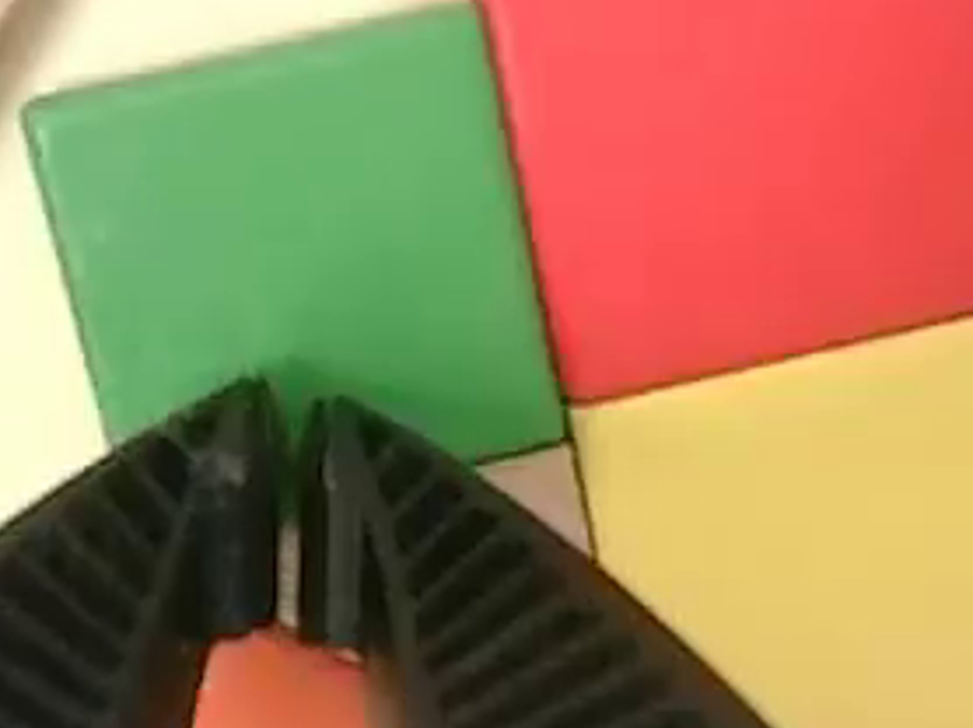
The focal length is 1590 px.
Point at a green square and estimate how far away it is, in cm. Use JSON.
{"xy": [299, 225], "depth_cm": 12.2}
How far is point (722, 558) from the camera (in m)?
0.13
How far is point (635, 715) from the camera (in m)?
0.09
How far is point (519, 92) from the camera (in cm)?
12.2
